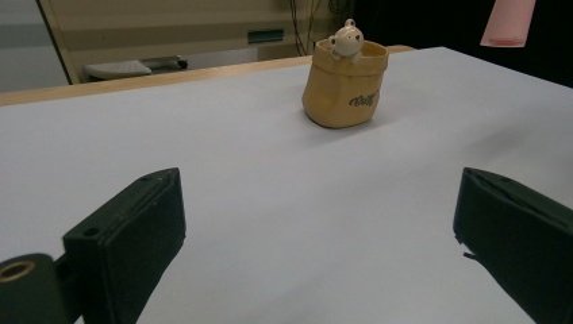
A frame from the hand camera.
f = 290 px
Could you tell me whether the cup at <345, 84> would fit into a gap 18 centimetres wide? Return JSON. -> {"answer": true}
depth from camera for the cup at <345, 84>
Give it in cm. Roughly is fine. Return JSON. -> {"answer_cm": 29}
